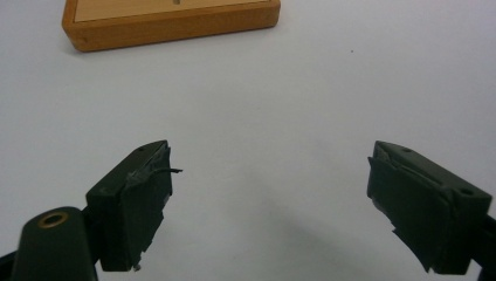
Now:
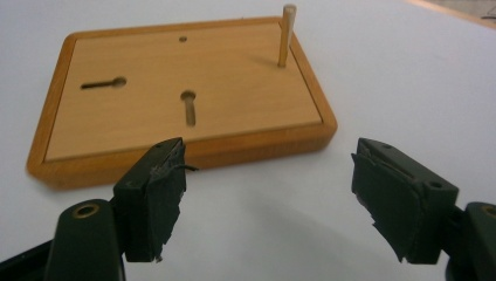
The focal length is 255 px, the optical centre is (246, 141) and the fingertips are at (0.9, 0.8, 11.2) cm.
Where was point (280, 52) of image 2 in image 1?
out of view
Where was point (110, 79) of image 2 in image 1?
out of view
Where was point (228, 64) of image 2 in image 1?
out of view
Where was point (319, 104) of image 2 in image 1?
out of view
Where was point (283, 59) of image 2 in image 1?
out of view
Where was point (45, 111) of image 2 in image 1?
out of view
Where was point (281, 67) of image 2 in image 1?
out of view
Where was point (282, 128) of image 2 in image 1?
[241, 3]
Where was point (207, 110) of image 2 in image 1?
out of view
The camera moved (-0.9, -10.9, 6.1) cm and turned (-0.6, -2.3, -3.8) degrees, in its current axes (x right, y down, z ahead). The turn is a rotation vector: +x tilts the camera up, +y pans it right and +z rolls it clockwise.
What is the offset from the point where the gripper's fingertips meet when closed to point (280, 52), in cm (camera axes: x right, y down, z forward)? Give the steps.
Match in image 1: out of view, so can't triangulate
Estimated depth ≈ 17.3 cm
Right of the camera = (x - centre x) · depth / focal length = (280 - 246) · 17.3 / 255 = 2.3 cm
Down from the camera = (y - centre y) · depth / focal length = (52 - 141) · 17.3 / 255 = -6.0 cm
Offset = (right, down, depth) - fingertips = (2.3, -6.0, 17.3) - (0.9, 0.8, 11.2) = (1.4, -6.8, 6.1) cm
Is that point where the fingertips would close? no
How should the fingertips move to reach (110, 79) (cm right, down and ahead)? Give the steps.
Match in image 1: out of view, so can't triangulate
Estimated depth ≈ 16.2 cm
Right of the camera = (x - centre x) · depth / focal length = (110 - 246) · 16.2 / 255 = -8.6 cm
Down from the camera = (y - centre y) · depth / focal length = (79 - 141) · 16.2 / 255 = -3.9 cm
Offset = (right, down, depth) - fingertips = (-8.6, -3.9, 16.2) - (0.9, 0.8, 11.2) = (-9.5, -4.7, 5.0) cm
Is that point where the fingertips would close? no
